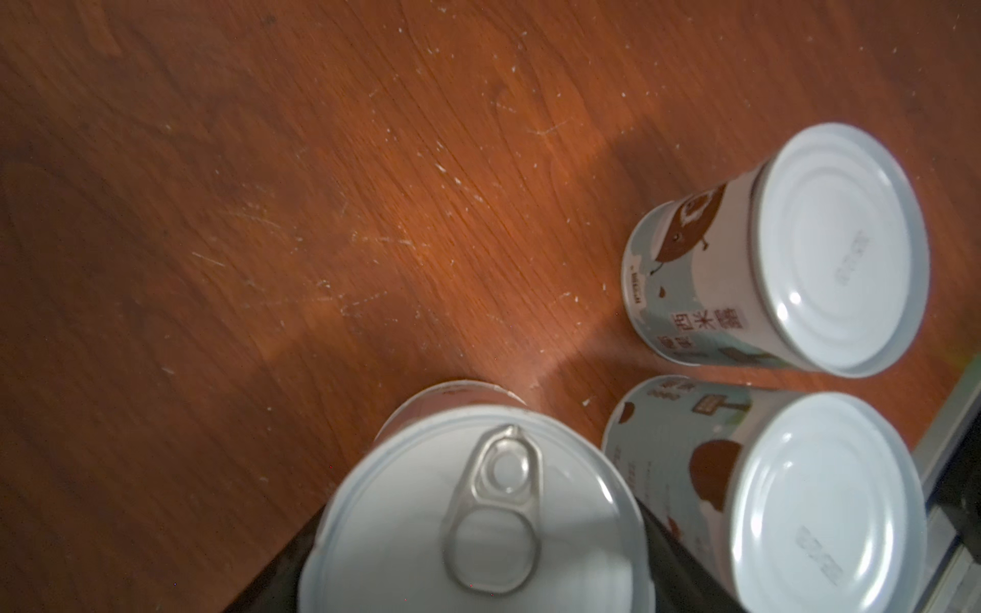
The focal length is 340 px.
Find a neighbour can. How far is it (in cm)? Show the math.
Location: (485, 514)
Endpoints: (333, 497), (633, 497)
Size in the image = 633 − 333 = 300 px
Actual size ≈ 6.6 cm
Depth = focal length × actual size / size in the image = 340 × 6.6 / 300 = 7.5 cm
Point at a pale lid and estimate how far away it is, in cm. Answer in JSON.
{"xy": [839, 233], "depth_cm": 10.9}
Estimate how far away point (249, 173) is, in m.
0.12
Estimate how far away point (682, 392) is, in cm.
13.4
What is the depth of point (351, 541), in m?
0.07
